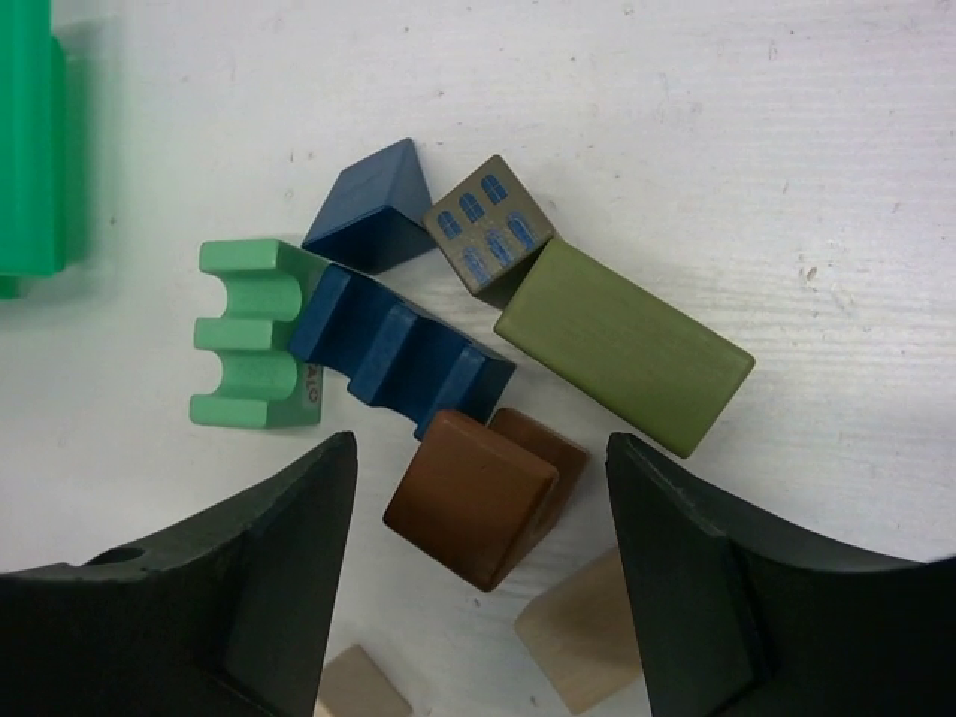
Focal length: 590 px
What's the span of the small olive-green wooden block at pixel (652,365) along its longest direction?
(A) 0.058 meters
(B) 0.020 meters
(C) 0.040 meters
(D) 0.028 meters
(A)
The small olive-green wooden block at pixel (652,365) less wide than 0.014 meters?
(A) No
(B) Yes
(A)
